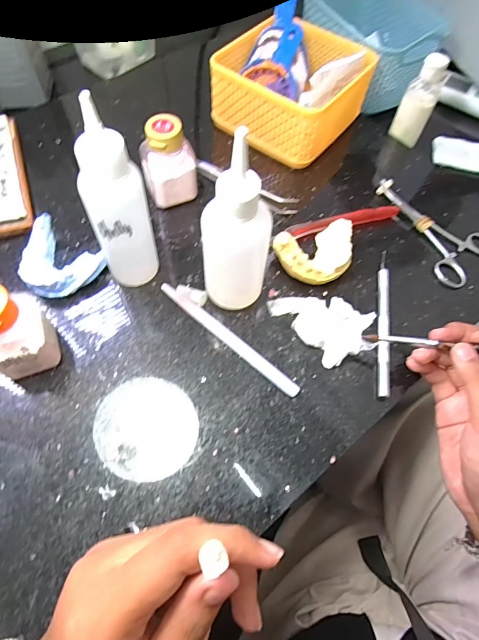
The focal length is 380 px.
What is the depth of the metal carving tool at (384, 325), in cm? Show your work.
Opposite edges: (383, 251), (383, 398)
Real span across the line of sight: about 12.0 cm
Span in pixels = 398 - 251 = 147 px
Depth = focal length * real span / span in pixels = 380 * 12.0 / 147 = 31.0 cm
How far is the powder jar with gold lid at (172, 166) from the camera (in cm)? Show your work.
Opposite edges: (156, 114), (180, 204)
Real span across the line of sight: about 8.1 cm
Span in pixels = sqrt((180 - 156)^2 + (204 - 114)^2) = 93 px
Depth = focal length * real span / span in pixels = 380 * 8.1 / 93 = 33.1 cm
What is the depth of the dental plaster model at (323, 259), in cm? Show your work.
Opposite edges: (272, 247), (352, 247)
Real span across the line of sight: about 6.8 cm
Span in pixels = 352 - 272 = 80 px
Depth = focal length * real span / span in pixels = 380 * 6.8 / 80 = 32.3 cm
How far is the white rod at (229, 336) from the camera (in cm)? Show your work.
Opposite edges: (162, 284), (297, 394)
Real span across the line of sight: about 13.7 cm
Span in pixels = sqrt((297 - 162)^2 + (394 - 284)^2) = 174 px
Depth = focal length * real span / span in pixels = 380 * 13.7 / 174 = 29.9 cm
